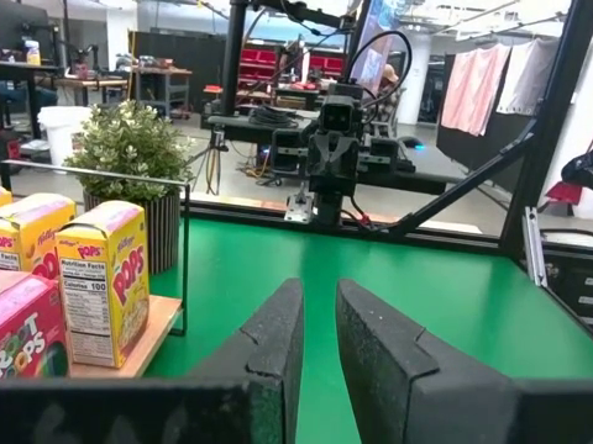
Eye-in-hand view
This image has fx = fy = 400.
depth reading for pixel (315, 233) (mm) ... 792
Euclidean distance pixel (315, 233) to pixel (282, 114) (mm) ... 595
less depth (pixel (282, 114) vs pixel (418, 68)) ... pixel (282, 114)
